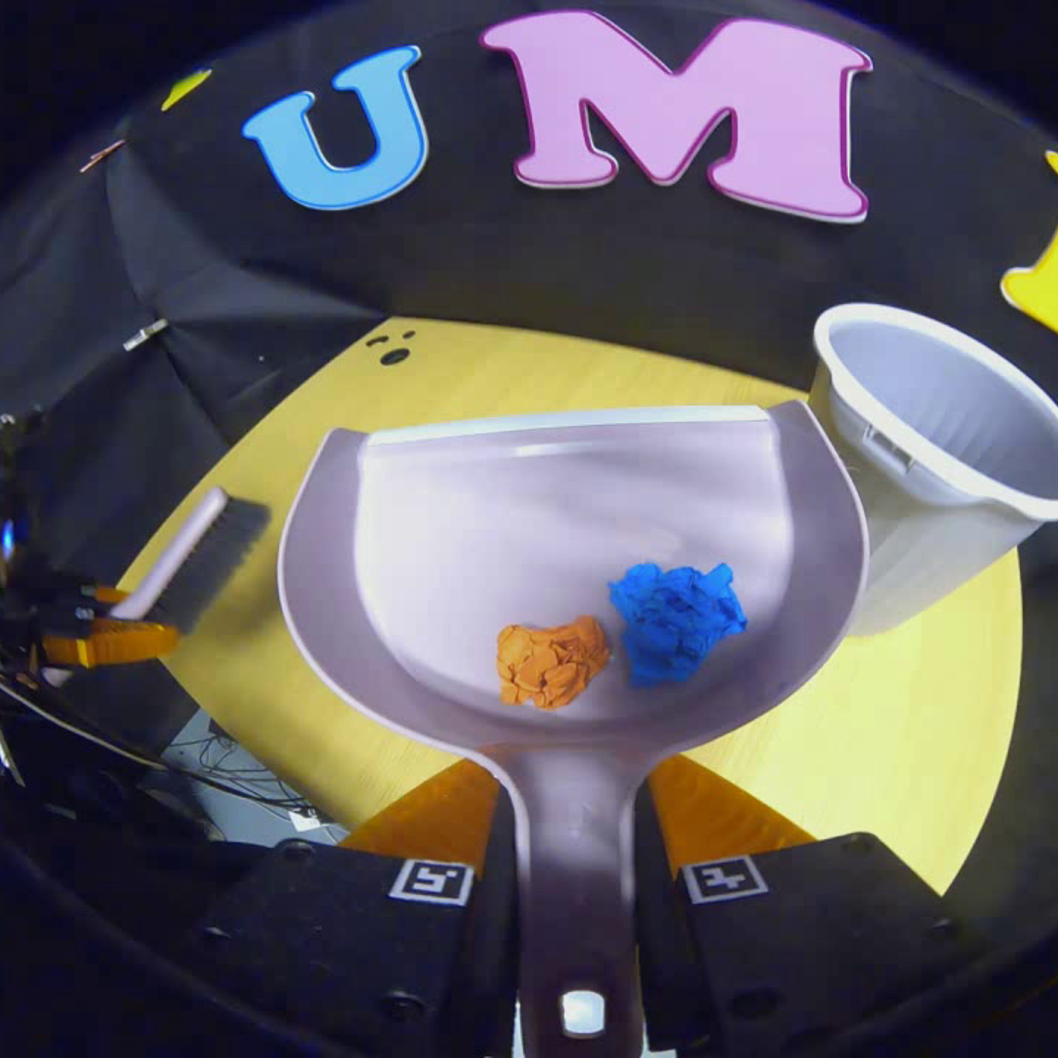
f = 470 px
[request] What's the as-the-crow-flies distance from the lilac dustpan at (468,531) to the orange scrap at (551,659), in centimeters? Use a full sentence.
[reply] Going straight from the lilac dustpan at (468,531) to the orange scrap at (551,659) covers 5.7 centimeters.
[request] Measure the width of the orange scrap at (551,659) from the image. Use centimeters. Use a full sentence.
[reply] The span of the orange scrap at (551,659) from edge to edge is 3.5 centimeters.
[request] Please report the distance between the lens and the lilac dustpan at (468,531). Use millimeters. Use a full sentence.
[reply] The lilac dustpan at (468,531) has a depth from the camera of 161 millimeters.
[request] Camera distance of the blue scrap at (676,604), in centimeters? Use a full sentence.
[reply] The estimated depth of the blue scrap at (676,604) from the camera is 14.6 centimeters.
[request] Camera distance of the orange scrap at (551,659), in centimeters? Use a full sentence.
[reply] The orange scrap at (551,659) appears at a camera distance of 14.2 centimeters.
